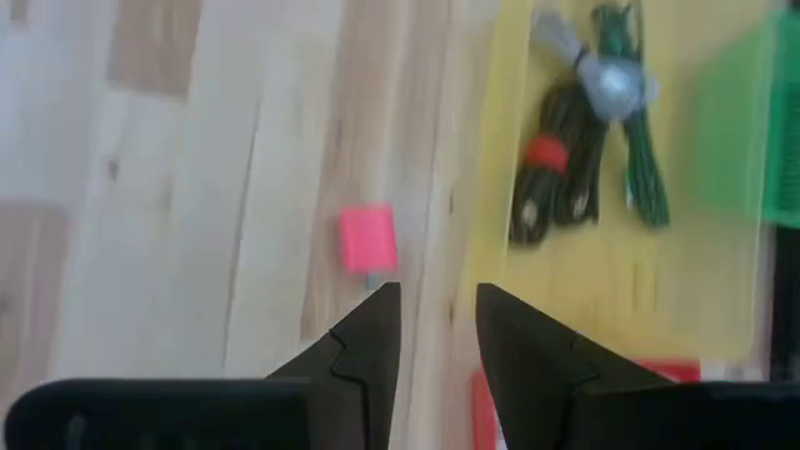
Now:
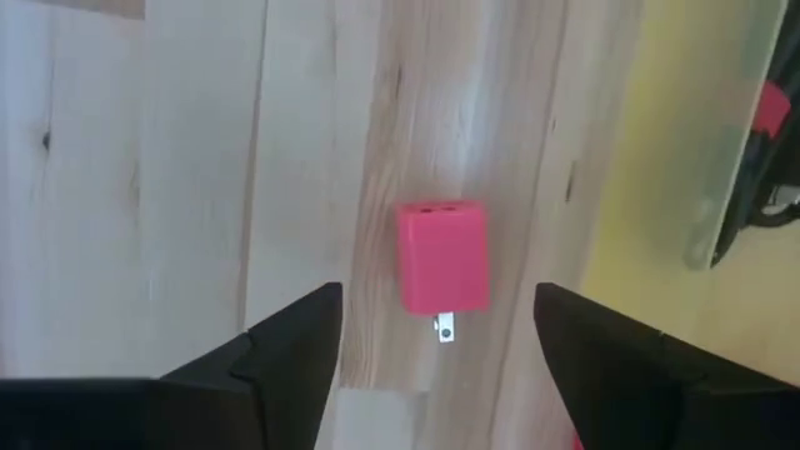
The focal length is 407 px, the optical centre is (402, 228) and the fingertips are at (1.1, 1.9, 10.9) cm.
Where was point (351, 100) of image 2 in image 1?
[311, 144]
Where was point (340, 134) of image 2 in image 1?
[303, 166]
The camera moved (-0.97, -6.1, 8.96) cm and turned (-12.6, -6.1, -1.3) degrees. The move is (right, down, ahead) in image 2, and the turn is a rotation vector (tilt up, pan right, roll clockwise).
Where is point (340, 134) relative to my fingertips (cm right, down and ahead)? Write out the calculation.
In image 1: (303, 166)
Lens distortion: small
Without the rotation = (303, 166) rotated by (12.6, 6.1, 1.3) degrees = (346, 70)
Parallax in y = 70 - 134 = -64 px
Pixels from centre = 70 - 228 = -158 px
Depth = (focal length · move down - pixels from centre · move ahead) / parallax = (407 · (-6.1) - (-158) · 8.96) / (-64) = (-2482.7 - (-1415.68)) / (-64) = -1067.02 / (-64) = 16.7 cm
Right of the camera = (x - centre x) · depth / focal length = (340 - 402) · 16.7 / 407 = -2.5 cm
Down from the camera = (y - centre y) · depth / focal length = (134 - 228) · 16.7 / 407 = -3.9 cm
Offset = (right, down, depth) - fingertips = (-2.5, -3.9, 16.7) - (1.1, 1.9, 10.9) = (-3.6, -5.8, 5.8) cm
Between the fingers? no
